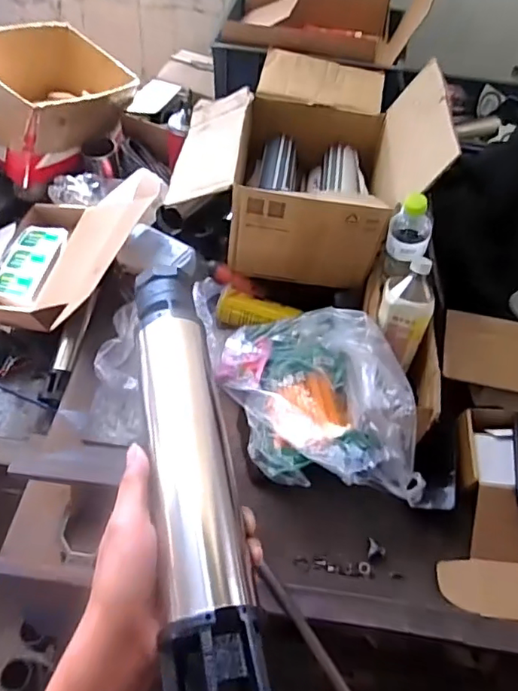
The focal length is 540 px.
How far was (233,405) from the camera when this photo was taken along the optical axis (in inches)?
35.84

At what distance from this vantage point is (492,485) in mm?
817

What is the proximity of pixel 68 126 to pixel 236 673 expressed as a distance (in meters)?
1.124

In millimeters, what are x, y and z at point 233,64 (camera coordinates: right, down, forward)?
(-55, -600, 1125)

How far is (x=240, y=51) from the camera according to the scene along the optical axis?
1.104 metres

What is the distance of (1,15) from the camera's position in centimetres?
145.6

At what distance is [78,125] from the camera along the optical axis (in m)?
1.157

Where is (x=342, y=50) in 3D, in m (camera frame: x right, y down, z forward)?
(0.169, -0.595, 1.062)

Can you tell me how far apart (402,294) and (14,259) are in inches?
29.92

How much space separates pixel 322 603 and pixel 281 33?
1032 mm

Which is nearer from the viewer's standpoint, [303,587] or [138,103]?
[303,587]

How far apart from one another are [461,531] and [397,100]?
757 millimetres

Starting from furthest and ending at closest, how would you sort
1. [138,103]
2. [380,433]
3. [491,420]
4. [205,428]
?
[138,103]
[491,420]
[380,433]
[205,428]

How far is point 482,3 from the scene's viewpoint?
55.43 inches

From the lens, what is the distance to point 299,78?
104.8cm

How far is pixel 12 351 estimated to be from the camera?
107.1 centimetres

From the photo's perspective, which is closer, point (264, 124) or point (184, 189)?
point (184, 189)

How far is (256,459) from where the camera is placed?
33.40 inches

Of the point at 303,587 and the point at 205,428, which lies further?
the point at 303,587

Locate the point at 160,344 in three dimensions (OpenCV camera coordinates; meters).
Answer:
(-0.082, -0.001, 0.450)

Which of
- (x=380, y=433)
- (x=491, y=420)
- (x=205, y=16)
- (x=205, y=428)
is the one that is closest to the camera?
(x=205, y=428)

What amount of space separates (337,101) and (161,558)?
94.0 centimetres

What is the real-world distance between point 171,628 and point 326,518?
557mm
